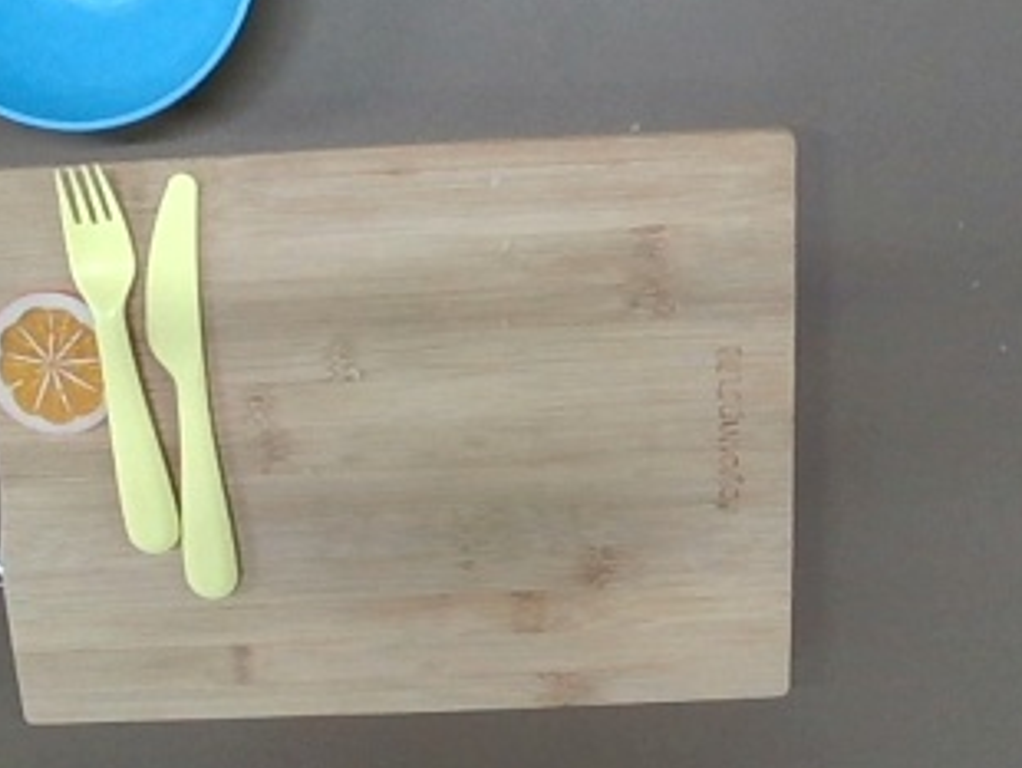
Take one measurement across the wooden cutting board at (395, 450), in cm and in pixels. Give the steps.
Real span: about 23.8 cm
Edges: (384, 148), (405, 711)
Apparent span = sqrt((405 - 384)^2 + (711 - 148)^2) = 563 px
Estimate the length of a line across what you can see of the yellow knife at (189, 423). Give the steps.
Real span: about 16.5 cm
Edges: (164, 197), (209, 596)
Apparent span = sqrt((209 - 164)^2 + (596 - 197)^2) = 402 px
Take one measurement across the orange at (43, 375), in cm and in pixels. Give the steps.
Real span: about 5.7 cm
Edges: (34, 294), (51, 434)
Apparent span = sqrt((51 - 34)^2 + (434 - 294)^2) = 141 px
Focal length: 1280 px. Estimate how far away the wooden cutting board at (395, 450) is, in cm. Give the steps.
Distance = focal length * real span / apparent span = 1280 * 23.8 / 563 = 54.1 cm
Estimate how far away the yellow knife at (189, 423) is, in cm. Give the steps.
Distance = focal length * real span / apparent span = 1280 * 16.5 / 402 = 52.5 cm
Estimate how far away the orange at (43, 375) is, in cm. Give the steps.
Distance = focal length * real span / apparent span = 1280 * 5.7 / 141 = 51.7 cm
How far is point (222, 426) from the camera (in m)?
0.517
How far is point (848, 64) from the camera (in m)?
0.491
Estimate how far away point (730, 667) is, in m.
0.538
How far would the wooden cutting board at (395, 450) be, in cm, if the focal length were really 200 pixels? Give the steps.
Distance = focal length * real span / apparent span = 200 * 23.8 / 563 = 8.5 cm
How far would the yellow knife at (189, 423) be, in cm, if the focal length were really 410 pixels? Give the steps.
Distance = focal length * real span / apparent span = 410 * 16.5 / 402 = 16.8 cm
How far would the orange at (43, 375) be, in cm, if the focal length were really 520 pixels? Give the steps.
Distance = focal length * real span / apparent span = 520 * 5.7 / 141 = 21.0 cm
